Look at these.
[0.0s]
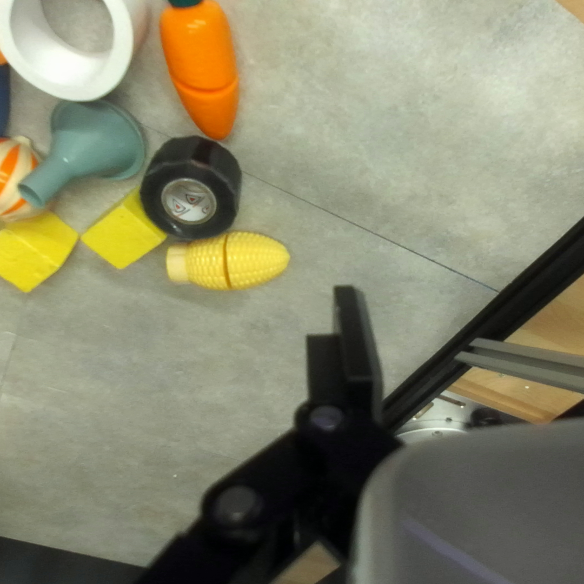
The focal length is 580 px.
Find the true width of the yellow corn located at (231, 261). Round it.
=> 0.04 m
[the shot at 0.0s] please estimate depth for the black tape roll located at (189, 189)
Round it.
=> 0.33 m
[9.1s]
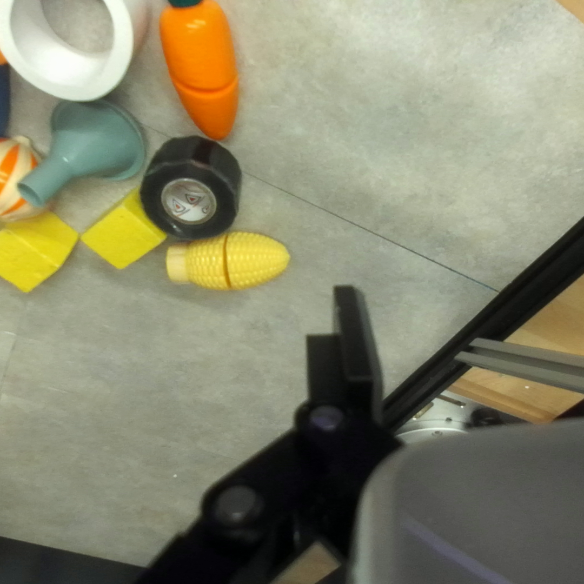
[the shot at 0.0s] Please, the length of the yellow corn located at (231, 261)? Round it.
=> 0.08 m
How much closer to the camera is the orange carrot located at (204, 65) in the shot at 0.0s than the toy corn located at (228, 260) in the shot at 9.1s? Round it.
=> 0.08 m
